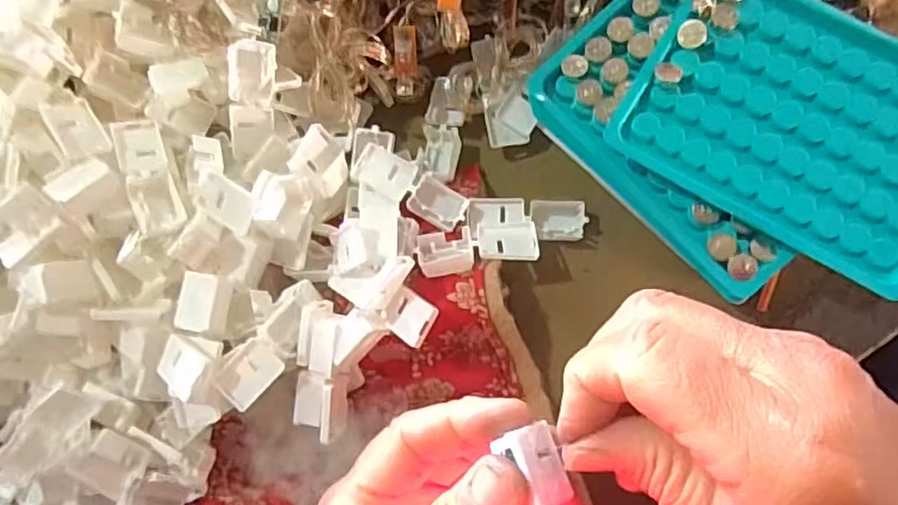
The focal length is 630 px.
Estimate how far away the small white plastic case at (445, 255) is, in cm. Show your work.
Endpoints: (416, 258), (473, 246)
Real span ~ 2.7 cm
Apparent span = sqrt((473 - 416)**2 + (258 - 246)**2) = 58 px
Distance from the camera = focal length * real span / apparent span = 630 * 2.7 / 58 = 29.3 cm
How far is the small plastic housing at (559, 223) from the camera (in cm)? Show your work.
Endpoints: (531, 219), (589, 219)
Real span ~ 2.7 cm
Apparent span = 589 - 531 = 58 px
Distance from the camera = focal length * real span / apparent span = 630 * 2.7 / 58 = 29.3 cm
